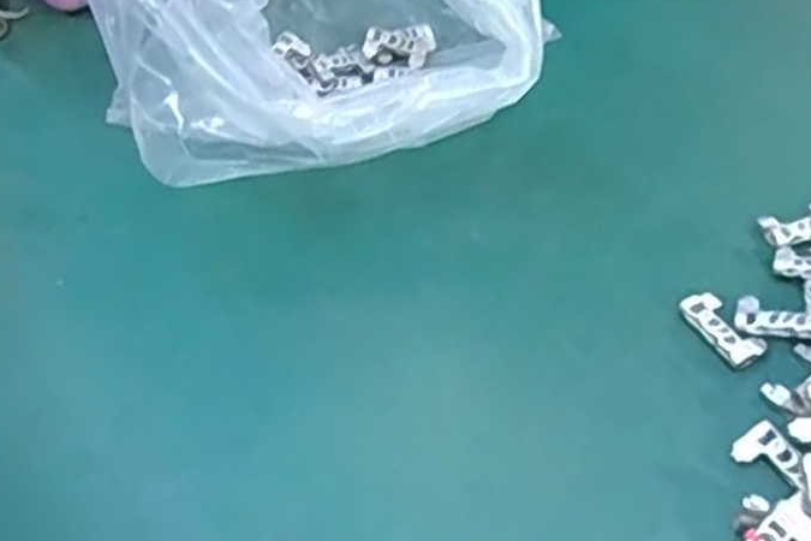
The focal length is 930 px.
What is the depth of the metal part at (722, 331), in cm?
33.2
